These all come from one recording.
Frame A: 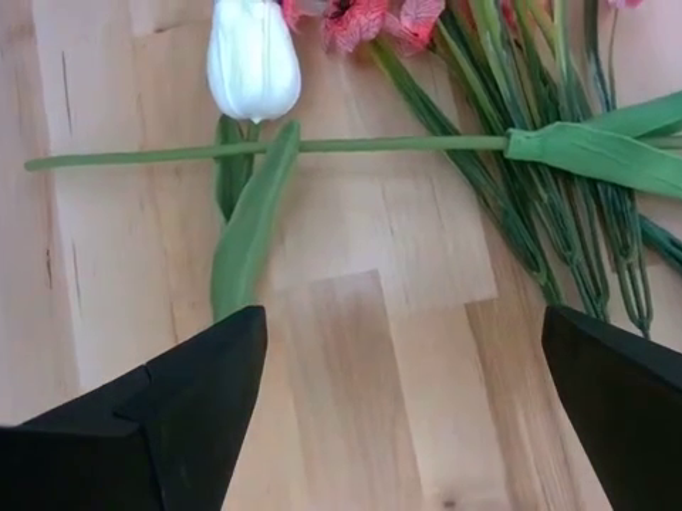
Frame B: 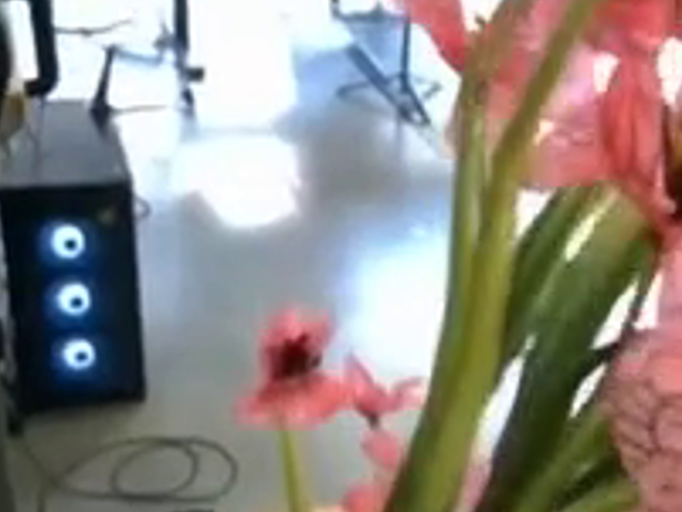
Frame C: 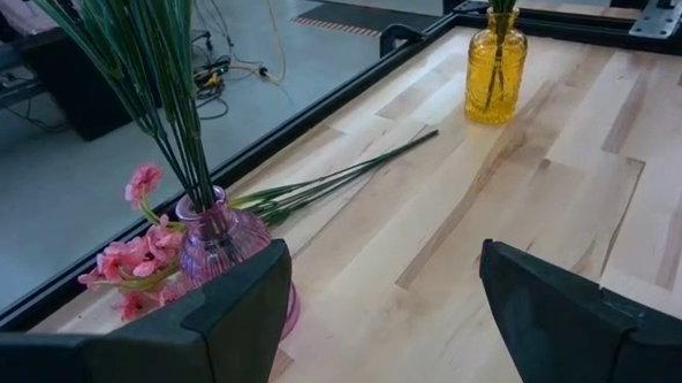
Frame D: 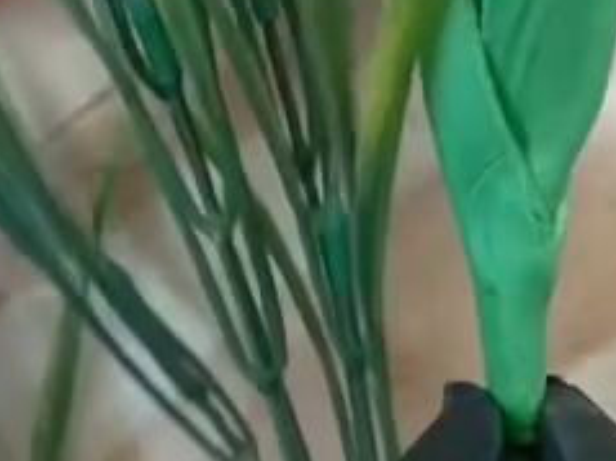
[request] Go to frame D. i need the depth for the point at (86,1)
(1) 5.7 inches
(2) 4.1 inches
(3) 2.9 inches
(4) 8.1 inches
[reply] 1
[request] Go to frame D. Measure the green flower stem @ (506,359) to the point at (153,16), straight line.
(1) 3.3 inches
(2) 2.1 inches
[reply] 1
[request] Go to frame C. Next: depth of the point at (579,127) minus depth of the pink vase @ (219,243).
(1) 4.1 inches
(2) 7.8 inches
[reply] 2
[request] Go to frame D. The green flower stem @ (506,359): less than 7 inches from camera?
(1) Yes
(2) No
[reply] 1
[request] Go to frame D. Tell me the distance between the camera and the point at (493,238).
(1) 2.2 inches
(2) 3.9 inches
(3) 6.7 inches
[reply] 2
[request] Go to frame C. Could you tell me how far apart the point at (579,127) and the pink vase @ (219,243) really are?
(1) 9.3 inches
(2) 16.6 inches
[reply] 2
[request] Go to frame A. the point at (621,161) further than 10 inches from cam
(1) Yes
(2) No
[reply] 2
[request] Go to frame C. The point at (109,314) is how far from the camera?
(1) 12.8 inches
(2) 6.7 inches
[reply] 1
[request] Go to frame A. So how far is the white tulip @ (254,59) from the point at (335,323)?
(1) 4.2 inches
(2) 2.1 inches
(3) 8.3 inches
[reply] 1
